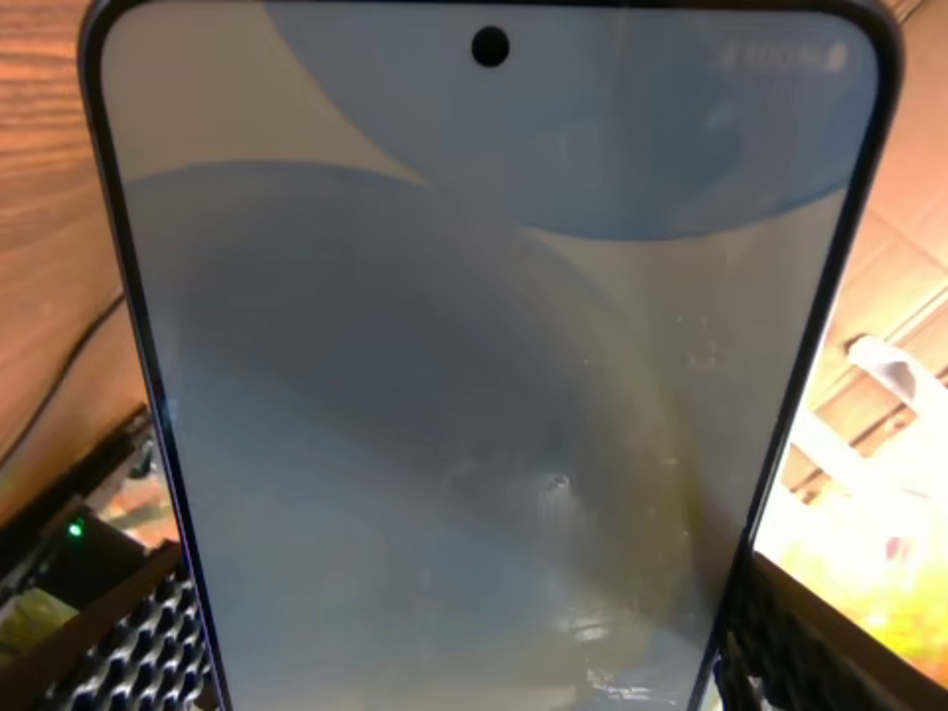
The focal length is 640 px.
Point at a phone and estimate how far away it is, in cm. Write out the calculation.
Position in the image: (484, 214)
Opposite edges: (141, 355), (812, 355)
Size in the image = 812 − 141 = 671 px
Real size ≈ 7.3 cm
Distance = focal length × real size / size in the image = 640 × 7.3 / 671 = 7.0 cm
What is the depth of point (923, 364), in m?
0.88
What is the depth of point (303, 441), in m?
0.08
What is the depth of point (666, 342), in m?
0.07
